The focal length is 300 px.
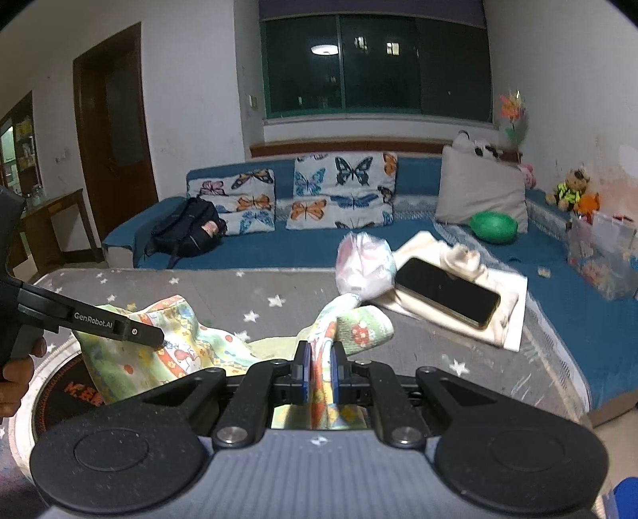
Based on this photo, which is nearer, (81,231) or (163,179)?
(163,179)

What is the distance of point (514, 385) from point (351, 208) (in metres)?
1.495

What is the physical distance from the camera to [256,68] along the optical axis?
2.005 m

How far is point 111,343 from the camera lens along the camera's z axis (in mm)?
210

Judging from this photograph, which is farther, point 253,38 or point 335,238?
point 253,38

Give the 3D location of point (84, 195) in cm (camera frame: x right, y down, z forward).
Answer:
(-224.7, -77.2, 211.7)

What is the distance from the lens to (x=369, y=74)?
2.142 meters

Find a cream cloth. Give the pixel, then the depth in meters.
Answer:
[507,296], 0.387 meters

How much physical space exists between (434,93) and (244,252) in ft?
7.109

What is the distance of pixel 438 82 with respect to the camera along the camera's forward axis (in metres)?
2.074

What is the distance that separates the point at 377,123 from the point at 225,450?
8.308 ft

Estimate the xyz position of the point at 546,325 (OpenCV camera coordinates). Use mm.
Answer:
(749, 163, 753)

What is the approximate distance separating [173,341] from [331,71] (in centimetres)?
268.2

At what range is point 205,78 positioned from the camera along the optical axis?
5.360ft

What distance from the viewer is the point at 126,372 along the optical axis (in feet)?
0.699

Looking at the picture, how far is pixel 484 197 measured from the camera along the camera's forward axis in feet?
4.988

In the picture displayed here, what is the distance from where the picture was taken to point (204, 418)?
6.6 cm

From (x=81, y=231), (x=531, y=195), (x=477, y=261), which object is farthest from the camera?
(x=81, y=231)
